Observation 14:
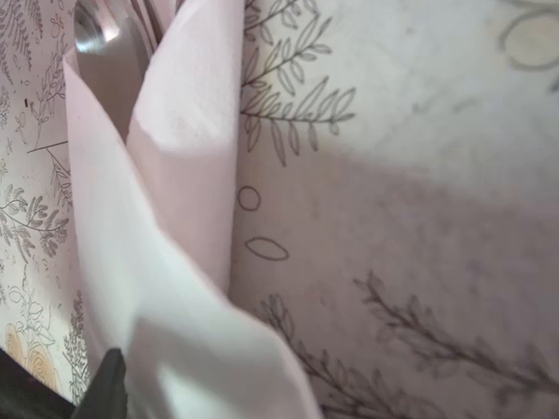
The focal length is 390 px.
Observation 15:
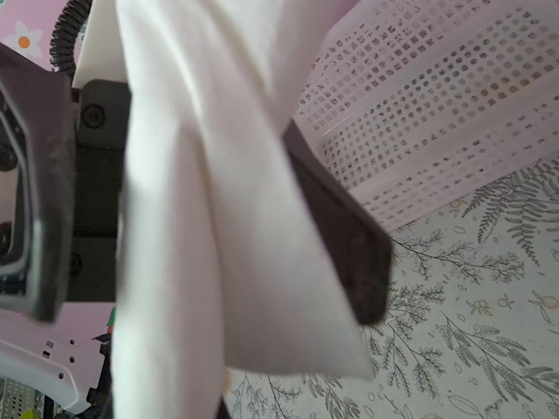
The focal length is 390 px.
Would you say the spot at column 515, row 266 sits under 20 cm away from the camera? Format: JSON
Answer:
{"result": false}
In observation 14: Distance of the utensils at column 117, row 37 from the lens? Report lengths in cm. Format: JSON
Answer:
{"result_cm": 9.2}
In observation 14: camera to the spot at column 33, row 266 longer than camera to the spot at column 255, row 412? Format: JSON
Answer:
{"result": true}
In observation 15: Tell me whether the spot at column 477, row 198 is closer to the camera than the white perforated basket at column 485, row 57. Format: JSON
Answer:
{"result": true}
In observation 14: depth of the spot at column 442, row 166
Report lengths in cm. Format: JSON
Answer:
{"result_cm": 7.1}
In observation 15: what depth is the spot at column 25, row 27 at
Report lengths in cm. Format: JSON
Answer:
{"result_cm": 51.9}
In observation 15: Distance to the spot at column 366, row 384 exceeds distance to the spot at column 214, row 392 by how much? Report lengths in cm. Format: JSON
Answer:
{"result_cm": 33.2}
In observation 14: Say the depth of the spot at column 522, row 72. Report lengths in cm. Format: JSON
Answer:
{"result_cm": 6.4}
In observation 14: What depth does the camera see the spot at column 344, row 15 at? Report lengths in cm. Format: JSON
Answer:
{"result_cm": 7.6}
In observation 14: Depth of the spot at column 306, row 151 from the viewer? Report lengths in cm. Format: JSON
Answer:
{"result_cm": 8.4}
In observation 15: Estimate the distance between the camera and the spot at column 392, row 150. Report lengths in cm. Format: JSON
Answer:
{"result_cm": 50.9}
